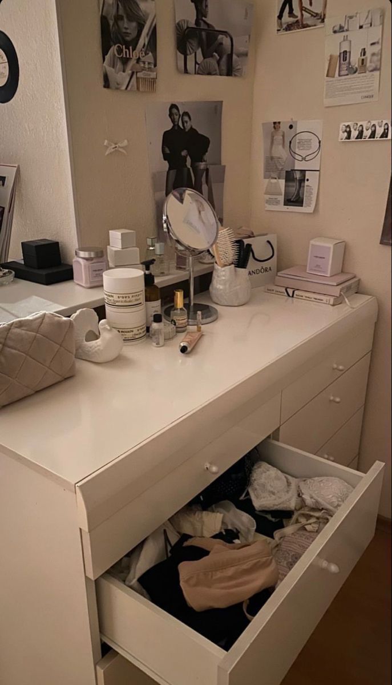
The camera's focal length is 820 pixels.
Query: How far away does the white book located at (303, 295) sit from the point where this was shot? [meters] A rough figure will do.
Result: around 2.14 m
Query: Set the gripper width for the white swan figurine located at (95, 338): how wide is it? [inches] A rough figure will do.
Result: around 5 in
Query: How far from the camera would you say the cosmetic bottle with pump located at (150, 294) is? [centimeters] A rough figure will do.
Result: around 188 cm
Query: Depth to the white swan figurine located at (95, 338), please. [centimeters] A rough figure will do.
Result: around 178 cm
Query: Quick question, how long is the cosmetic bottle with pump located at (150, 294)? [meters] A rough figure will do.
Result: around 0.16 m
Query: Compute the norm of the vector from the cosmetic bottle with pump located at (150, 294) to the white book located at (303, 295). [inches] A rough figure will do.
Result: around 18 in
